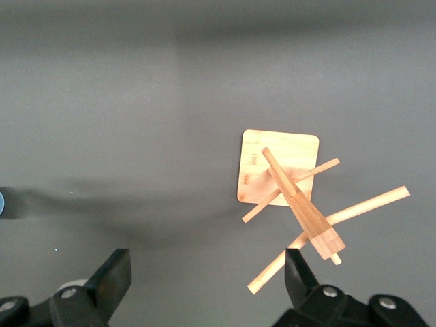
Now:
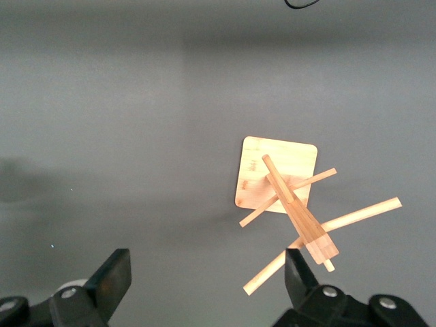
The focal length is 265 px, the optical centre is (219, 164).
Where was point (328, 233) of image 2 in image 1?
[333, 226]
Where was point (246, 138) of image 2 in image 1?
[245, 132]
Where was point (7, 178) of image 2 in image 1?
[7, 184]
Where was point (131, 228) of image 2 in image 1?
[133, 228]
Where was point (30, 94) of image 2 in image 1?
[23, 97]
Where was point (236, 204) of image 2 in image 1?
[239, 199]
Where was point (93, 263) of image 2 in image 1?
[98, 265]
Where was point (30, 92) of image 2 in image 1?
[24, 96]
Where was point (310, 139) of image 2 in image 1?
[311, 130]
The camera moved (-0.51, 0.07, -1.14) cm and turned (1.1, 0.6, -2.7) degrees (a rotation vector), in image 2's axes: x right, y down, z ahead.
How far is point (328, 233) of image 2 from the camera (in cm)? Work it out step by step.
Match in image 1: (333, 226)
Lens distortion: small
Without the rotation = (333, 226) rotated by (-1.1, -0.6, 2.7) degrees = (327, 236)
Parallax in y = 236 - 233 = 3 px, too small to triangulate
Depth by eye ≈ 60.3 cm
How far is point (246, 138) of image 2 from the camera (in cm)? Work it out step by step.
Match in image 1: (245, 132)
Lens distortion: small
Without the rotation = (245, 132) rotated by (-1.1, -0.6, 2.7) degrees = (244, 138)
Parallax in x = 244 - 246 = -2 px, too small to triangulate
Depth by eye ≈ 57.1 cm
